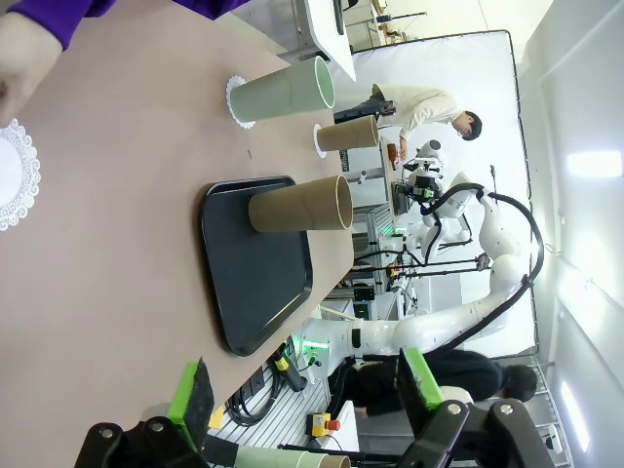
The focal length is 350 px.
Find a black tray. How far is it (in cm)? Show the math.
Position in the image: (258, 270)
Endpoints: (241, 181), (273, 332)
Apparent size = √((273 − 241)² + (332 − 181)²) = 154 px
True size ≈ 26.4 cm
Depth = focal length × true size / apparent size = 350 × 26.4 / 154 = 60.0 cm
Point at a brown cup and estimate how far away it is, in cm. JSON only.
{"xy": [317, 205], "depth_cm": 52.0}
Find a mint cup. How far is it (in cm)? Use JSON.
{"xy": [297, 88], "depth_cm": 50.0}
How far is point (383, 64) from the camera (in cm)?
312.7
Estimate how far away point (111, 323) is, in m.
0.312
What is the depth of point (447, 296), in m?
2.498
